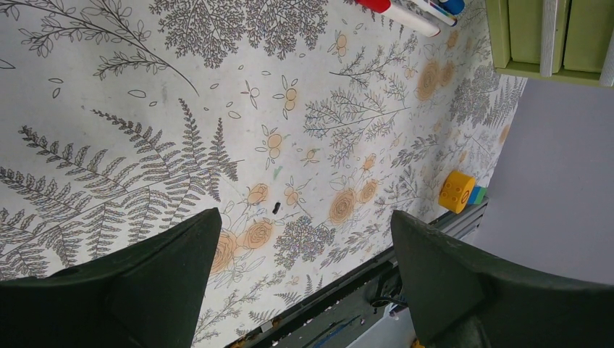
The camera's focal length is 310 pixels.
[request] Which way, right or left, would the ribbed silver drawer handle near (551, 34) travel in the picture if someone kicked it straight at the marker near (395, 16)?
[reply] left
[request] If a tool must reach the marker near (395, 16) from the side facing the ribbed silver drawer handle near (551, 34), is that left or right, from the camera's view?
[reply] right
